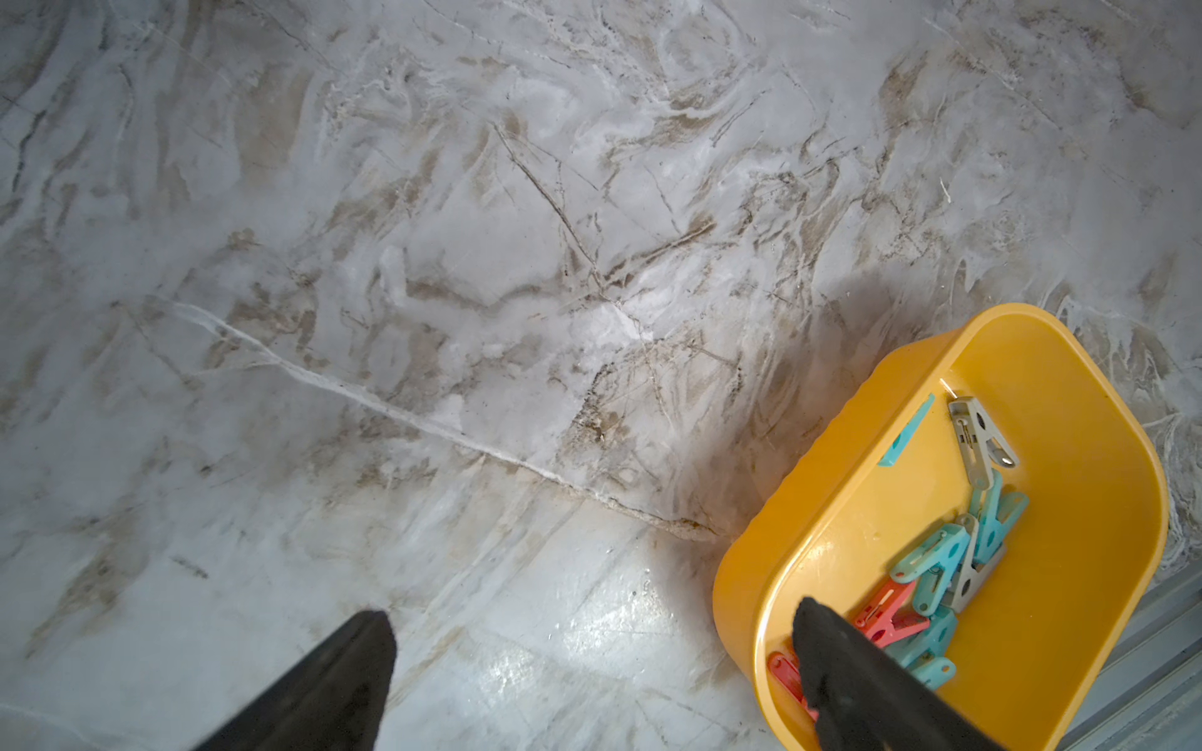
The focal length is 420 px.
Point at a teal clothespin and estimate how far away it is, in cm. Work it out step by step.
Position in the image: (999, 512)
Endpoints: (970, 506), (1009, 532)
Span in pixels = sqrt((1009 - 970)^2 + (532 - 506)^2) = 47 px
Physical span ≈ 2.9 cm
Depth = focal length * physical span / span in pixels = 420 * 2.9 / 47 = 25.9 cm
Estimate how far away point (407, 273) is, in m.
0.217
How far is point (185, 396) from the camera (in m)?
0.194
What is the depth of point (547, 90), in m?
0.237
